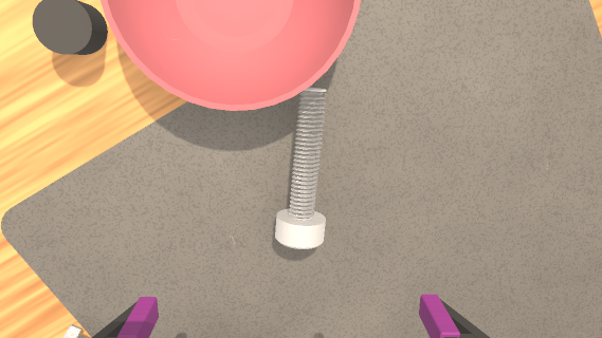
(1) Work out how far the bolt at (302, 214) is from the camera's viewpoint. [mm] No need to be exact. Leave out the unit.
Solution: 257
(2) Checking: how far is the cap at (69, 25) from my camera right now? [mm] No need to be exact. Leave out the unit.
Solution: 211
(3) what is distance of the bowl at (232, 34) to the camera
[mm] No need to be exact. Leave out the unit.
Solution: 243
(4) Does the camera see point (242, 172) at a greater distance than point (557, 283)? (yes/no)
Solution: No.
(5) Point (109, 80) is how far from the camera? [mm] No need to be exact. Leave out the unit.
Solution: 245
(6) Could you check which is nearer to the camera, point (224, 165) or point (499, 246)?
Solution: point (224, 165)
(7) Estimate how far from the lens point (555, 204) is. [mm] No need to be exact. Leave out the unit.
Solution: 304
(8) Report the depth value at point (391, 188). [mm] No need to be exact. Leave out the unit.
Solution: 284
